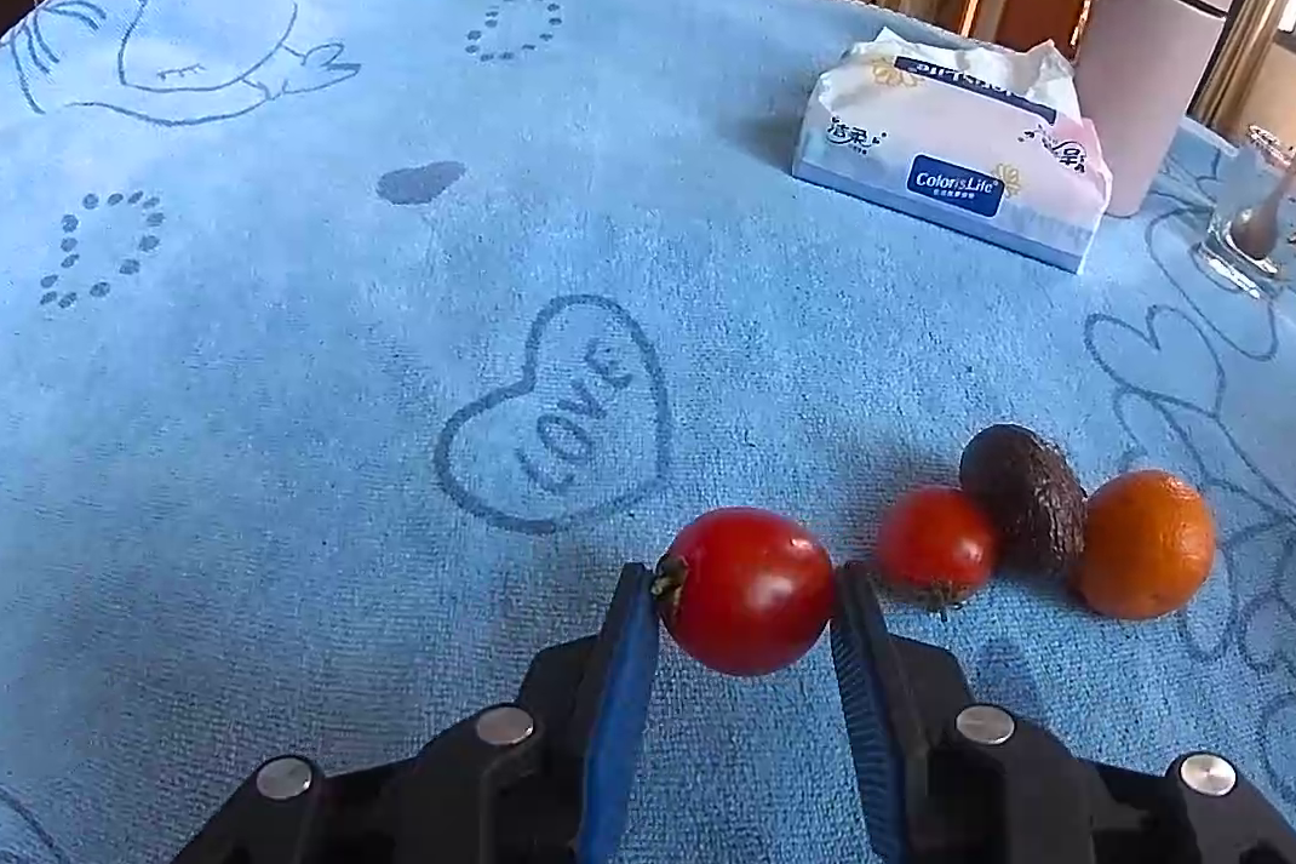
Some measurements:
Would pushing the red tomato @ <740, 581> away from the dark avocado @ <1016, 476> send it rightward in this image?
no
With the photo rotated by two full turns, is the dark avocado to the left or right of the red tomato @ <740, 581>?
right
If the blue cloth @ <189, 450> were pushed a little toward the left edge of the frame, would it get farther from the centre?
yes
